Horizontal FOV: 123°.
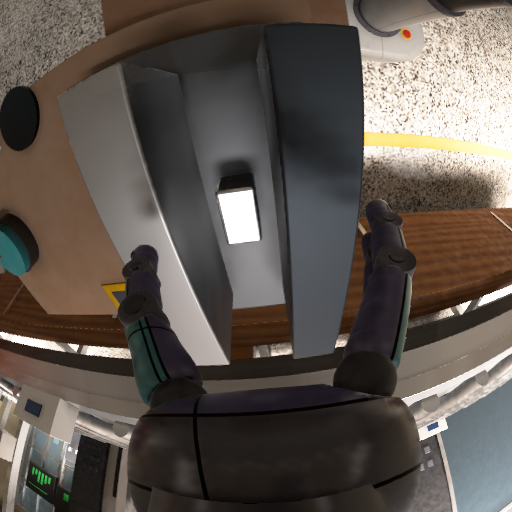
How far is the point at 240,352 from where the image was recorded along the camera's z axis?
721 millimetres

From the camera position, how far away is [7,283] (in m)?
0.977

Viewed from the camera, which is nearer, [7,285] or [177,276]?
[177,276]

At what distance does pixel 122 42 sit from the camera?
5.46 inches

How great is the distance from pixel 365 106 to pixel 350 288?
0.815m

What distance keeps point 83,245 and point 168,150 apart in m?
0.266

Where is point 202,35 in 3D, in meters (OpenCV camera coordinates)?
(-0.040, -0.164, 0.120)

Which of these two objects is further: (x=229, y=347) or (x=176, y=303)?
(x=229, y=347)

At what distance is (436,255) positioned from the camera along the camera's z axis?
69.9cm

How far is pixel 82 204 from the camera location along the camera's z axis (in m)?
0.248

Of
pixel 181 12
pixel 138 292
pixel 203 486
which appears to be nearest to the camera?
pixel 203 486

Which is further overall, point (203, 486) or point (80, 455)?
point (80, 455)

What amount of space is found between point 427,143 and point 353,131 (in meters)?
1.298

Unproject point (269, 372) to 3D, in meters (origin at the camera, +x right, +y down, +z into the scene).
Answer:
(0.038, 0.328, 0.615)

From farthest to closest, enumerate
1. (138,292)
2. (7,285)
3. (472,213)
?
(7,285) → (472,213) → (138,292)

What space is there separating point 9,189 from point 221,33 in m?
0.373

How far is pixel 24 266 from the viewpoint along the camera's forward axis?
258 millimetres

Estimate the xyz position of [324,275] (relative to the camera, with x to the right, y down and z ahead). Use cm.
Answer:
(4.2, 1.2, 14.0)

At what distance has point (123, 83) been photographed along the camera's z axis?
0.233 feet

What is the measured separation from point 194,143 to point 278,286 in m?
0.182

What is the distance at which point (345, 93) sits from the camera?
7.8 cm

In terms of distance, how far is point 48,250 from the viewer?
28.9cm

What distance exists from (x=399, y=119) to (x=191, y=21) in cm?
112.7
